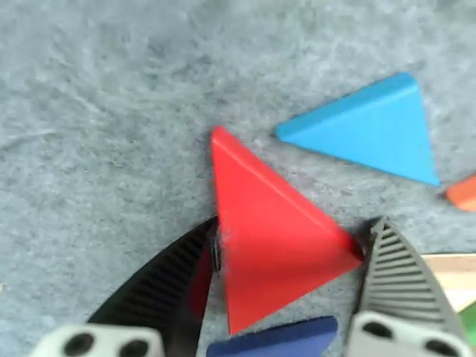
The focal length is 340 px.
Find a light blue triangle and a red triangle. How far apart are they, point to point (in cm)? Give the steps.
Light blue triangle: pixel (372, 134), depth: about 8.3 cm
Red triangle: pixel (271, 224), depth: about 10.5 cm
Difference across the image: about 3.4 cm
Depth difference = 10.5 - 8.3 = 2.2 cm
Straight-line distance = sqrt(difference across the image^2 + depth difference^2) = sqrt(3.4^2 + 2.2^2) = 4.0 cm
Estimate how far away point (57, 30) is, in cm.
8.1
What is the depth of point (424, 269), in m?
0.092
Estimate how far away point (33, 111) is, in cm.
9.5
